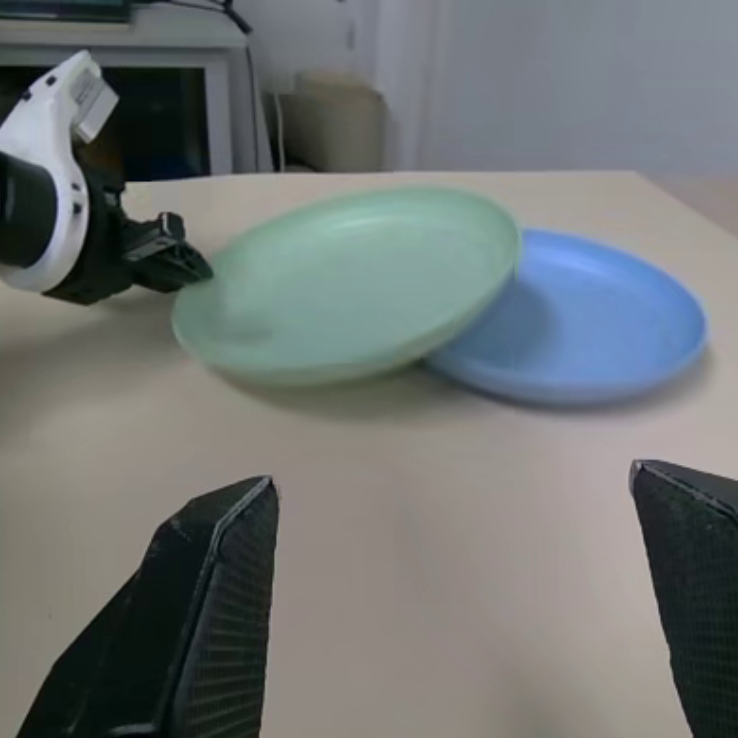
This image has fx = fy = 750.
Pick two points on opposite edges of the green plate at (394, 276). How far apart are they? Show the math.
Physical size ≈ 19.2 cm
Endpoints: (174, 331), (520, 245)
Size in pixels = √((520 - 174)² + (331 - 245)²) = 357 px
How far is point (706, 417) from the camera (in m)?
0.383
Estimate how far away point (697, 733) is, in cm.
8.3
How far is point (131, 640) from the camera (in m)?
0.065
